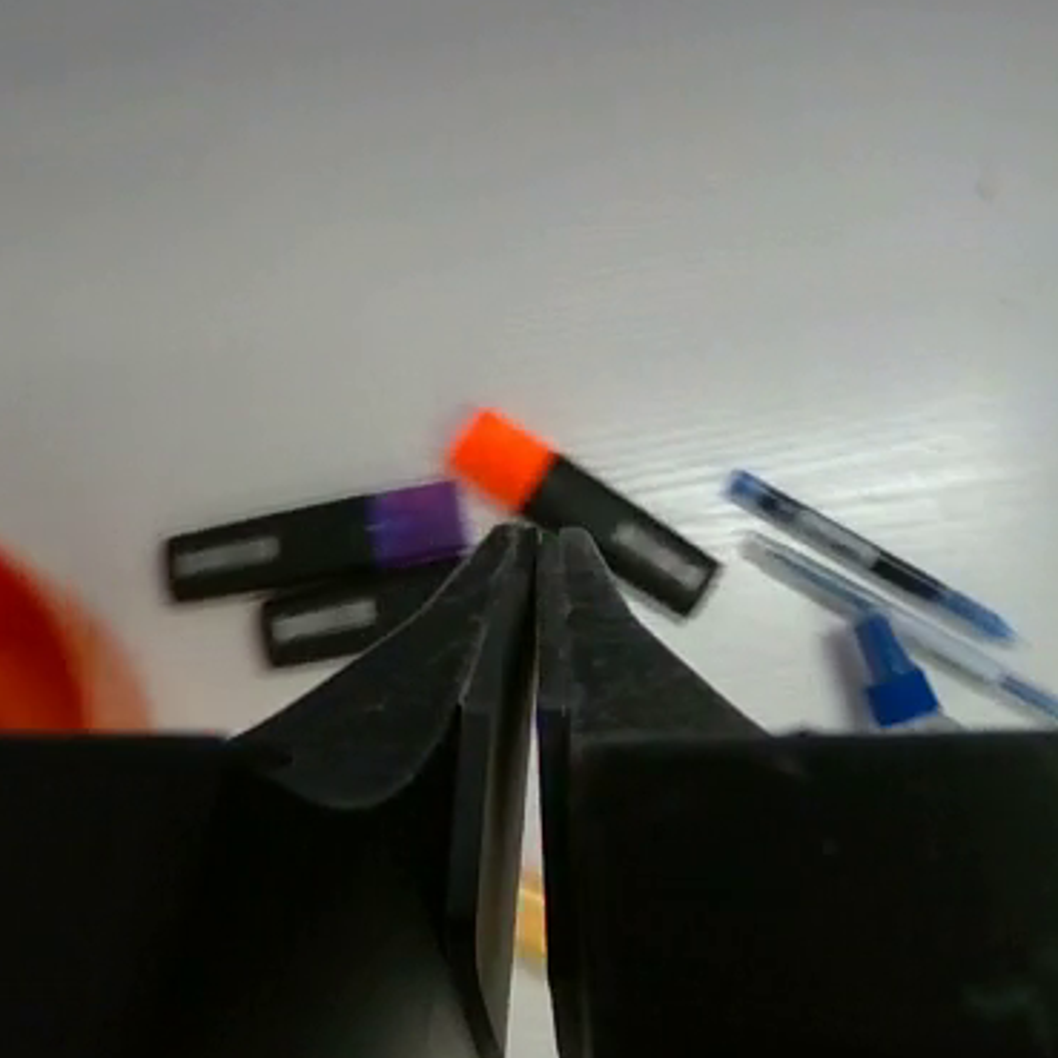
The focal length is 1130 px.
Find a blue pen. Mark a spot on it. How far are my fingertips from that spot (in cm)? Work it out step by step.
Where the fingertips would meet: pixel (534, 545), depth ~ 14.9 cm
Blue pen: pixel (746, 491), depth ~ 41.7 cm
Ahead = object depth - fingertip depth = 41.7 - 14.9 = 26.8 cm
Right of the fingertips ~ 6.8 cm
Down from the fingertips ~ 0.9 cm
Straight-line distance = sqrt(ahead**2 + right**2 + down**2) = sqrt(26.8**2 + 6.8**2 + 0.9**2) = 27.7 cm
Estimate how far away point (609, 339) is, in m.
0.434
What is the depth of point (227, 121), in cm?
44.9
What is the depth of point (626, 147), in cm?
46.3
